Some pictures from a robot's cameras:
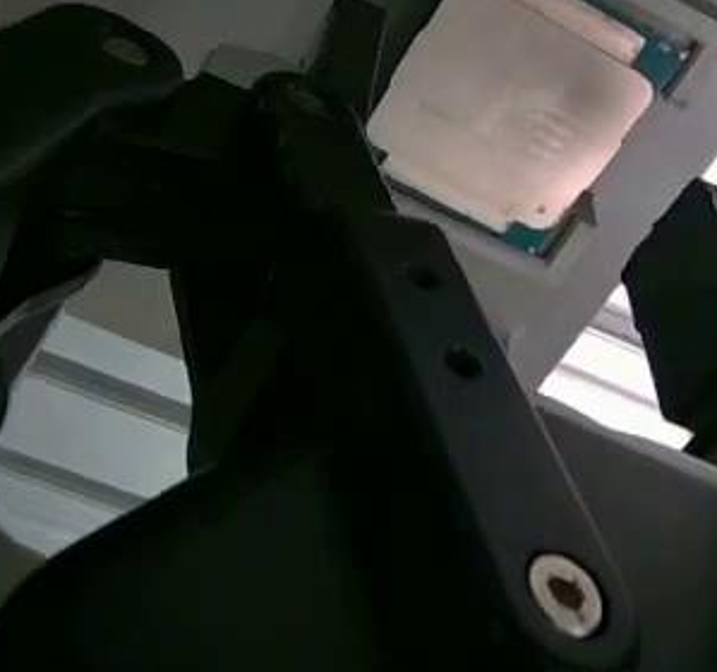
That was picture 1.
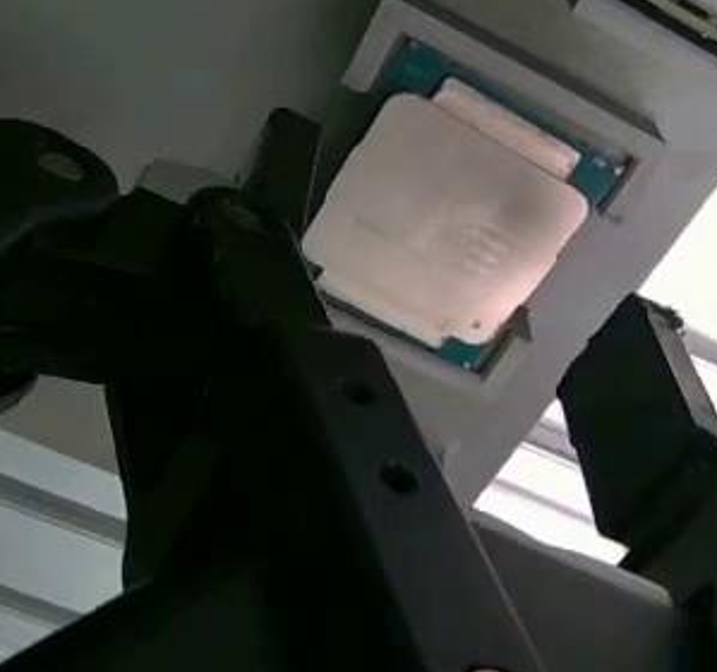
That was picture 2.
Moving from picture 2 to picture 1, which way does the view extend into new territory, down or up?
Down
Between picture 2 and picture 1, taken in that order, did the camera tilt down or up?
Down
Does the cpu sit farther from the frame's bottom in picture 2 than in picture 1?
No
